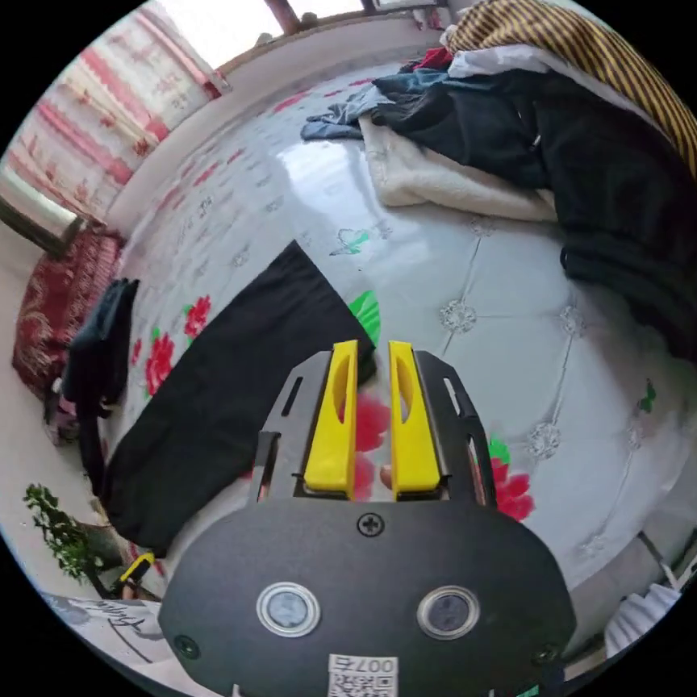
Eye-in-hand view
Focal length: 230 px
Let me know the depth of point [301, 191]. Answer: About 32.5 cm.
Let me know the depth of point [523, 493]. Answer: About 12.7 cm.
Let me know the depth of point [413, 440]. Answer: About 6.9 cm.
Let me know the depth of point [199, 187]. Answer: About 59.0 cm.
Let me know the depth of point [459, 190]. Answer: About 19.1 cm.
